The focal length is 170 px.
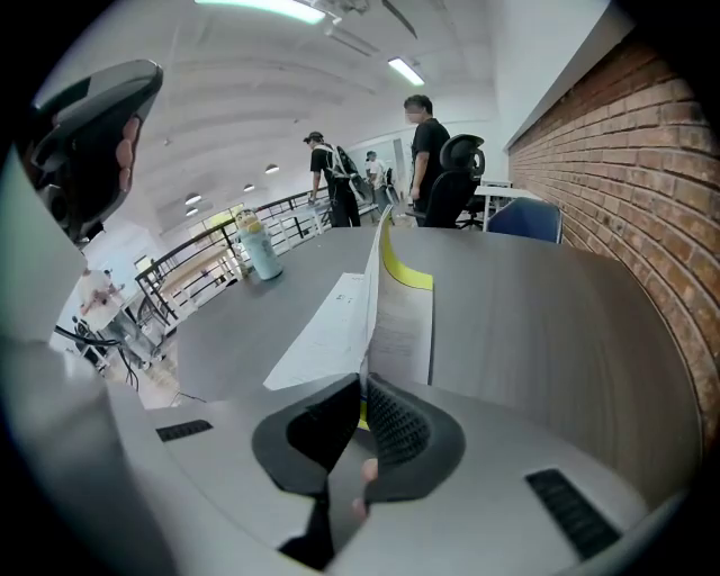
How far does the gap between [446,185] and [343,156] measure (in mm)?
2133

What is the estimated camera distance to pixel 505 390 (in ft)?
0.446

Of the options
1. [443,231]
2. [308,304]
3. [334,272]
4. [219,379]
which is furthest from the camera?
[443,231]

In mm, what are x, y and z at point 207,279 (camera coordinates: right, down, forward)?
(-3334, -265, 2875)

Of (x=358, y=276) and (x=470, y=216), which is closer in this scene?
(x=358, y=276)

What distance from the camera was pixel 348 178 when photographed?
215.7 cm

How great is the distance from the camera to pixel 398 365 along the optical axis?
189 millimetres

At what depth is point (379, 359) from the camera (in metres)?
0.198

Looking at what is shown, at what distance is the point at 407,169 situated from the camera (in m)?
4.524

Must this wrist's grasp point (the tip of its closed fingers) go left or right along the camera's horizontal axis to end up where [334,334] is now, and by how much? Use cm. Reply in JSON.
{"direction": "left", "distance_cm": 3.7}

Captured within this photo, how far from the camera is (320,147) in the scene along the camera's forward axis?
5.972ft

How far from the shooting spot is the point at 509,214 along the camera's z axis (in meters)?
0.764

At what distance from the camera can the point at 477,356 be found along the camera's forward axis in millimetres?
179

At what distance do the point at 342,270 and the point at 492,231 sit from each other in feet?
3.283

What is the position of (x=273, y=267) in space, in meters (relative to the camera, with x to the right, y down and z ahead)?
(-0.281, -0.077, 0.491)

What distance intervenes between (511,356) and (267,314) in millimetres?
430

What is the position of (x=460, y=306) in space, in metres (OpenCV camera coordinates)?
(0.154, 0.023, 0.252)

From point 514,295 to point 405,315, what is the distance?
8.02 inches

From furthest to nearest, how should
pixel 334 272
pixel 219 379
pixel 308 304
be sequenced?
pixel 334 272 > pixel 308 304 > pixel 219 379

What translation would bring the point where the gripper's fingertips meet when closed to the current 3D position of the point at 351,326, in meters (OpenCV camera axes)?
(-0.012, -0.001, 0.145)

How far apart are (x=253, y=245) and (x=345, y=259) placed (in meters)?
0.272

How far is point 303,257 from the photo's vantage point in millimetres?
595

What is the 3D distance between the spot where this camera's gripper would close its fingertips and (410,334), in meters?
0.132

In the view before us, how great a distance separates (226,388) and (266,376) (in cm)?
7.4

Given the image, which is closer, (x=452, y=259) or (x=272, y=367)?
(x=272, y=367)

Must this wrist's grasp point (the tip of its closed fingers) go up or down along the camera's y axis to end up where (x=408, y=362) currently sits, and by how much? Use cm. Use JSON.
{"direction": "down", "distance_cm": 3.0}

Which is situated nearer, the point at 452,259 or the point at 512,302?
the point at 512,302
